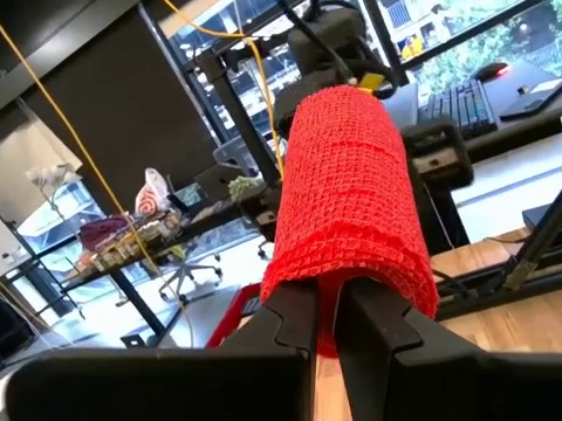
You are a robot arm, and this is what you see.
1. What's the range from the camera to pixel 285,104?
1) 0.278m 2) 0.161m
1
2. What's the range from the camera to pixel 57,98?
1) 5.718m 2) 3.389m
2
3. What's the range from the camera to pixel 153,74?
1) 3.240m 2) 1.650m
1
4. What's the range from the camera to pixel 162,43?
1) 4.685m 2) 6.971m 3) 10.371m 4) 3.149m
4
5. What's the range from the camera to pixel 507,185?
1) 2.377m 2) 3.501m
1
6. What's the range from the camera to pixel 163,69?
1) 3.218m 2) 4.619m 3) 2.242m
1
